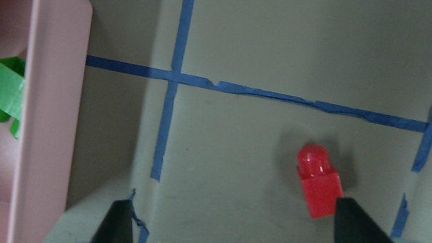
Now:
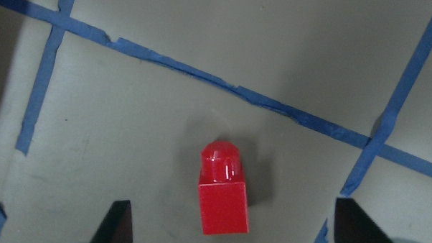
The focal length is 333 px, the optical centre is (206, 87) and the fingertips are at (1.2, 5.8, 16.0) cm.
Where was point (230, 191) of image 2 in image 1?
[327, 181]
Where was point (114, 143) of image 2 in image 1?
[225, 161]
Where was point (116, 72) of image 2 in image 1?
[220, 107]
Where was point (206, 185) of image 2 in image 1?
[307, 180]
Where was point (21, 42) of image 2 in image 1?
[147, 98]
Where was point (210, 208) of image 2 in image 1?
[313, 197]
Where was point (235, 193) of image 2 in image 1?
[331, 182]
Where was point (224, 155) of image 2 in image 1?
[317, 155]
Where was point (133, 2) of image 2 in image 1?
[226, 53]
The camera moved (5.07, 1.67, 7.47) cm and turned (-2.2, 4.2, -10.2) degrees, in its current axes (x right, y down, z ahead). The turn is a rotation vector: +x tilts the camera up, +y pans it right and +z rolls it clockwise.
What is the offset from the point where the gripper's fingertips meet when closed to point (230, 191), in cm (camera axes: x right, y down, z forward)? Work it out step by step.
Same point in image 1: (327, 181)
Lens distortion: small
Corrected for the turn = (327, 181) rotated by (2.2, -4.2, 10.2) degrees = (282, 183)
Parallax in x = 282 - 230 = 52 px
Pixels from centre = 282 - 206 = 76 px
Depth = (focal length * move right - pixels from centre * move ahead) / parallax = (333 * 5.07 - 76 * 7.47) / 52 = (1688.31 - 567.72) / 52 = 1120.59 / 52 = 21.5 cm
Right of the camera = (x - centre x) * depth / focal length = (230 - 206) * 21.5 / 333 = 1.5 cm
Down from the camera = (y - centre y) * depth / focal length = (191 - 87) * 21.5 / 333 = 6.7 cm
Offset = (right, down, depth) - fingertips = (1.5, 6.7, 21.5) - (1.2, 5.8, 16.0) = (0.3, 0.9, 5.5) cm
Between the fingers? no
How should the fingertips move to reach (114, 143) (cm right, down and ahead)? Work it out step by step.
Same point in image 1: (225, 161)
Lens distortion: small
Corrected for the turn = (225, 161) rotated by (2.2, -4.2, 10.2) degrees = (188, 148)
Parallax in x = 188 - 114 = 74 px
Pixels from centre = 188 - 206 = -18 px
Depth = (focal length * move right - pixels from centre * move ahead) / parallax = (333 * 5.07 - (-18) * 7.47) / 74 = (1688.31 - (-134.46)) / 74 = 1822.77 / 74 = 24.6 cm
Right of the camera = (x - centre x) * depth / focal length = (114 - 206) * 24.6 / 333 = -6.8 cm
Down from the camera = (y - centre y) * depth / focal length = (143 - 87) * 24.6 / 333 = 4.1 cm
Offset = (right, down, depth) - fingertips = (-6.8, 4.1, 24.6) - (1.2, 5.8, 16.0) = (-8.0, -1.7, 8.6) cm
Between the fingers? no
